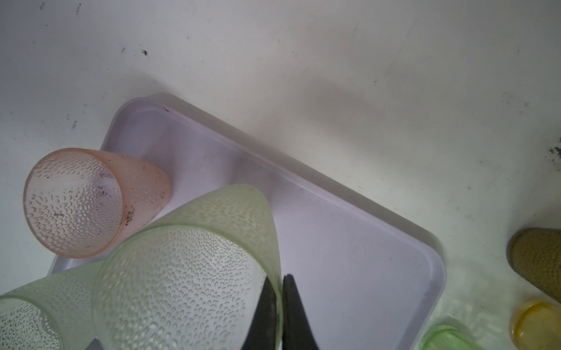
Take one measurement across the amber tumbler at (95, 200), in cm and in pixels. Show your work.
Real span ≈ 7.2 cm
Edge pixels: (88, 256), (103, 151)
Apparent span = √((103 − 88)² + (256 − 151)²) = 106 px
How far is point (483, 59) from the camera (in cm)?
20.4
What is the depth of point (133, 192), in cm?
14.6
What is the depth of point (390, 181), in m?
0.211
